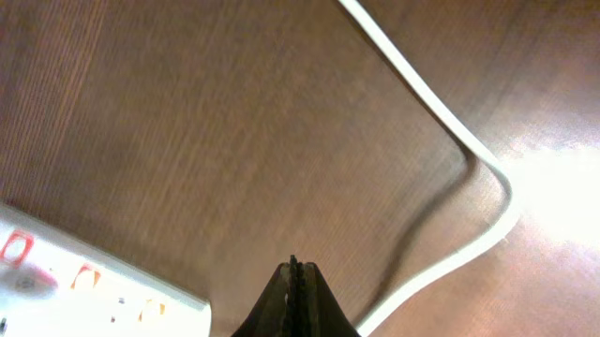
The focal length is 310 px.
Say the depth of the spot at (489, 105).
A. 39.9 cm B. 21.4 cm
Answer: B.
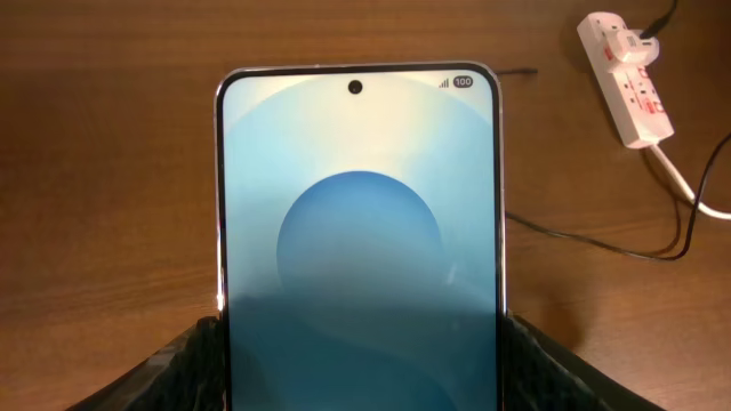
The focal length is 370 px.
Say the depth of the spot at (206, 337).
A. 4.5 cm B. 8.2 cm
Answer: B.
